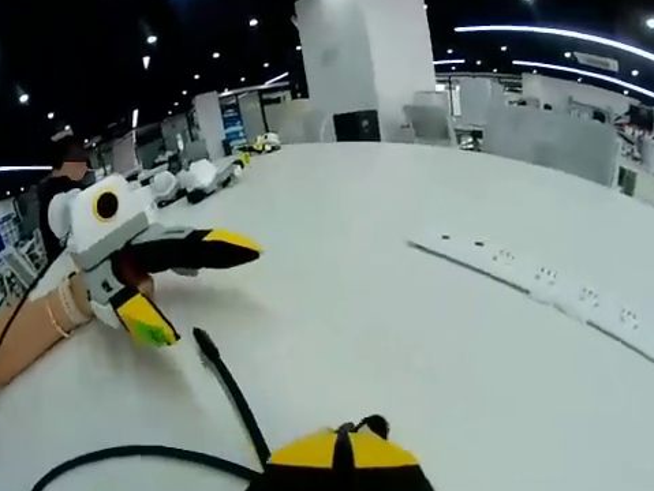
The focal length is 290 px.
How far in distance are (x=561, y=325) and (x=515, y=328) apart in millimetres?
41

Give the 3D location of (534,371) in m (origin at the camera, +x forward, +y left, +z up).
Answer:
(0.121, -0.119, -0.067)

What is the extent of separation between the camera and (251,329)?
19.6 cm

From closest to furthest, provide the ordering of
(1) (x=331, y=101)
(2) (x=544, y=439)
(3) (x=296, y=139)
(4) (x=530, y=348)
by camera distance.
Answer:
(2) (x=544, y=439), (4) (x=530, y=348), (3) (x=296, y=139), (1) (x=331, y=101)

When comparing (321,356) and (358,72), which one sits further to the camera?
(358,72)

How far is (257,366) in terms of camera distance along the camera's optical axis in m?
0.163

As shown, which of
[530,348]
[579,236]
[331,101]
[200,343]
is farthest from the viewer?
[331,101]

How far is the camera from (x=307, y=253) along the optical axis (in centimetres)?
29.0

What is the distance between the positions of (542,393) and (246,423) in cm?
15.7

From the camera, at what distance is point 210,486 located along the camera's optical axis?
0.303 ft

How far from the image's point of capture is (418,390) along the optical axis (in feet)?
0.427

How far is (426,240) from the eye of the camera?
266 mm

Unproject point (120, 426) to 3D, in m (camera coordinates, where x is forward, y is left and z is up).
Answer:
(0.124, 0.139, -0.109)

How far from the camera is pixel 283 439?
0.115 meters

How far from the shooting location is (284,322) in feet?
0.648

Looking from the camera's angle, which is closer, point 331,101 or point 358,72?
point 358,72

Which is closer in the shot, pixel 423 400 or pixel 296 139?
pixel 423 400

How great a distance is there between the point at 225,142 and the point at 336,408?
867.9 centimetres

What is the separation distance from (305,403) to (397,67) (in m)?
3.132

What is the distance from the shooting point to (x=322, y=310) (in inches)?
8.04

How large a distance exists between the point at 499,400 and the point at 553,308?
100mm

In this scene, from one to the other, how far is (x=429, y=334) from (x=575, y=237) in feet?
0.832

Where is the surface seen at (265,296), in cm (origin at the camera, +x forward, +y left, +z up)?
(23.2, 5.1, -4.1)
